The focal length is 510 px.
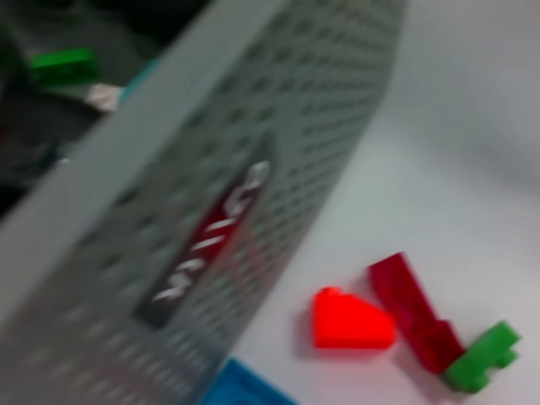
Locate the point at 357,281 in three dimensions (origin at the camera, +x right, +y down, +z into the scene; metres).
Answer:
(0.041, 0.033, 0.226)

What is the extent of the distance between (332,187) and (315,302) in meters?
0.054

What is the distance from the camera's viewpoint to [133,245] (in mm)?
98

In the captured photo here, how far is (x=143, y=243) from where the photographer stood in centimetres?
10.1

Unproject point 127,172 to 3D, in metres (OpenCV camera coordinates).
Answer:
(-0.020, -0.005, 0.074)

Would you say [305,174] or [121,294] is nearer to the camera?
[121,294]

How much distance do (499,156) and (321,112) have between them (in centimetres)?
13.1

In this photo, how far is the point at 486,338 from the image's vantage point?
7.91 inches

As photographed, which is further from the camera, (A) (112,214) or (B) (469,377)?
(B) (469,377)

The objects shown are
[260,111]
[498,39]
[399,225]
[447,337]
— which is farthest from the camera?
[498,39]

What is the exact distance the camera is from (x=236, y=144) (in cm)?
11.5

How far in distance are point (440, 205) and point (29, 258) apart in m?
0.205

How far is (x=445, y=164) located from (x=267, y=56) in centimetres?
16.6

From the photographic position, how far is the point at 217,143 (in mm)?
107

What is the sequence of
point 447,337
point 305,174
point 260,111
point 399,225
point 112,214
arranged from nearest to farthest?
point 112,214
point 260,111
point 305,174
point 447,337
point 399,225

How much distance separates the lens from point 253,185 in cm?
13.6

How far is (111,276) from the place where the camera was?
9.7 cm

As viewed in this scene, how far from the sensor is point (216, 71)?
8.2 cm

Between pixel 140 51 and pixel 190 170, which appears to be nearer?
pixel 190 170

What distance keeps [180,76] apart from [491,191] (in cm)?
20.0

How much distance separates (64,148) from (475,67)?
213 millimetres

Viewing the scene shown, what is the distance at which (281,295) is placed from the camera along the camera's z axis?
0.740 ft

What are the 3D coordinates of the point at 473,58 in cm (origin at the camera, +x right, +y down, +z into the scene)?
(11.3, -7.9, 28.0)
